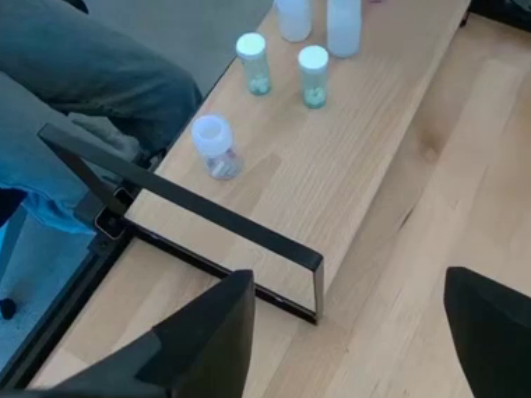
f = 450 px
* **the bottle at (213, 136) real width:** 3.0 cm
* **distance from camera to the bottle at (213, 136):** 36.7 cm
